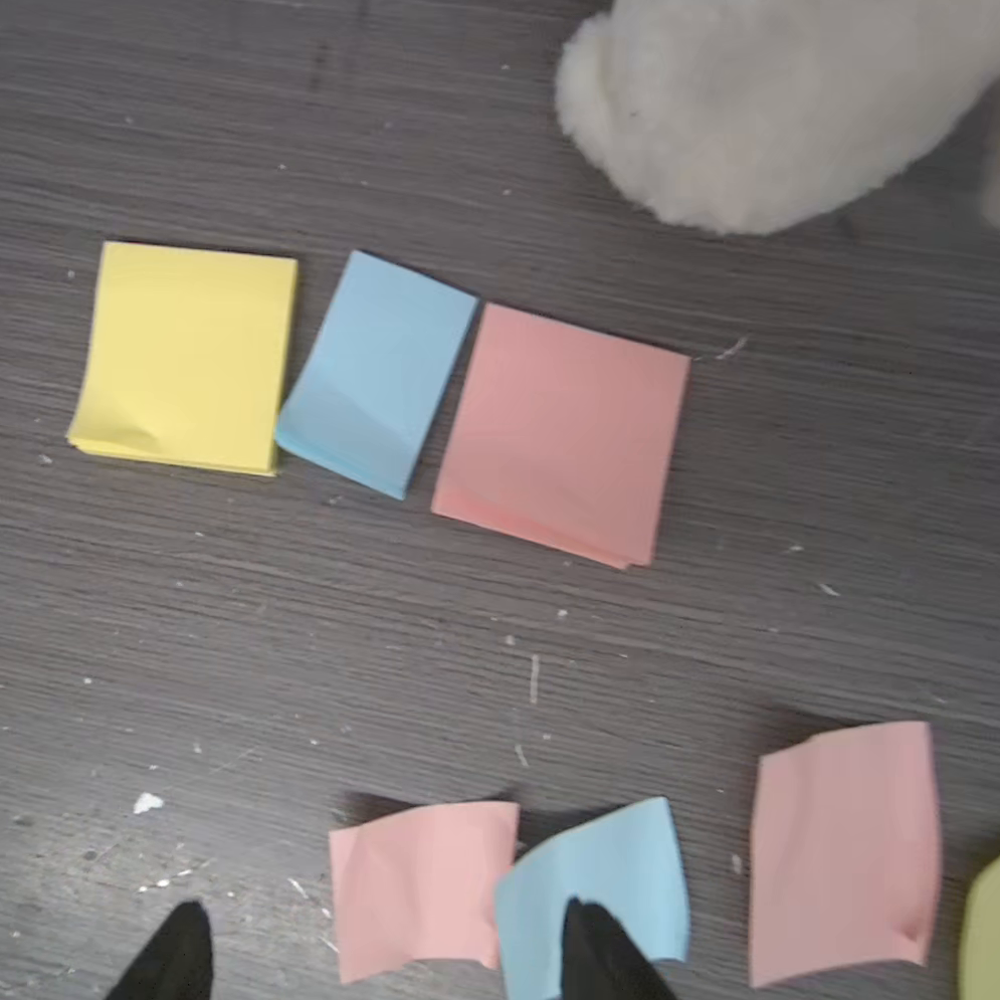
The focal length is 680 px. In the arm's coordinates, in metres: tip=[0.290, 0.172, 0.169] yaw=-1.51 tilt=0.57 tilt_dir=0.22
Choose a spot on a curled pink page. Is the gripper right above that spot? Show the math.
Curled pink page: at (424, 863)
Spot straight below the gripper: (446, 740)
Error right in the picture ~ -0.007 m
Error up in the picture ~ -0.041 m
Picture right, in the arm's axes = (cos(yaw), sin(yaw)) = (cos(-1.51), sin(-1.51)) = (0.061, -0.998)
Picture up, in the arm's axes = (-sin(yaw), cos(yaw)) = (0.998, 0.061)
Move = error right * picture right + error up * picture up = -0.007 * (0.061, -0.998) + (-0.041) * (0.998, 0.061) = (-0.041, 0.004) m
Goal = tip + move = (0.290, 0.172) + (-0.041, 0.004) = (0.249, 0.176) m
Distance to move = sqrt((-0.041)**2 + 0.004**2) = 0.041 m
Lined up (within 0.02 m)? 0.041 >= 0.02, so no
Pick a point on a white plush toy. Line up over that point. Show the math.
White plush toy: at (779, 68)
Spot straight below the gripper: (446, 740)
Error right in the picture ~ 0.091 m
Error up in the picture ~ 0.178 m
Picture right, in the arm's axes = (cos(yaw), sin(yaw)) = (cos(-1.51), sin(-1.51)) = (0.061, -0.998)
Picture up, in the arm's axes = (-sin(yaw), cos(yaw)) = (0.998, 0.061)
Move = error right * picture right + error up * picture up = 0.091 * (0.061, -0.998) + 0.178 * (0.998, 0.061) = (0.183, -0.080) m
Goal = tip + move = (0.290, 0.172) + (0.183, -0.080) = (0.473, 0.092) m
Distance to move = sqrt(0.183**2 + (-0.080)**2) = 0.200 m
Lined up before moving (within 0.02 m)? 0.200 >= 0.02, so no
